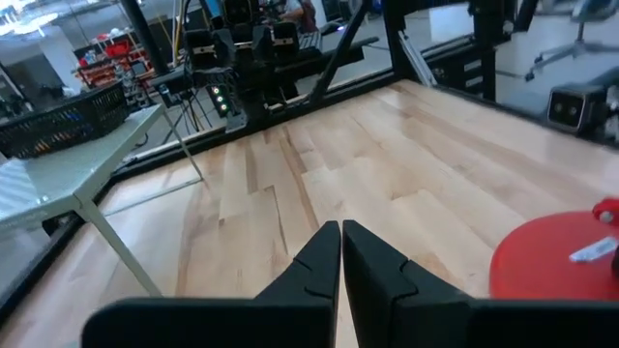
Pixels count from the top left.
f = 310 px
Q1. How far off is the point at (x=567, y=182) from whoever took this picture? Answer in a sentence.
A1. The camera sees the point at (x=567, y=182) at a depth of 310mm.

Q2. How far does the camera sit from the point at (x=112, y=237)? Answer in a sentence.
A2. The point at (x=112, y=237) lies at roughly 270mm from the camera.

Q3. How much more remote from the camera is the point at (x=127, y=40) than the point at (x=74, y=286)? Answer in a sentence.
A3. The additional distance from the camera to the point at (x=127, y=40), beyond the point at (x=74, y=286), is 3305mm.

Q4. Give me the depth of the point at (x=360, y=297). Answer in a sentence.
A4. As far as I can tell, the point at (x=360, y=297) is 80mm from the camera.

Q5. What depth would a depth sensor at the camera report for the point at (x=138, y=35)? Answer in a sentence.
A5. The point at (x=138, y=35) appears at a camera distance of 1043mm.

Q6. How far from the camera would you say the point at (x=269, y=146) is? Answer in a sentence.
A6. The depth at the point at (x=269, y=146) is 639mm.

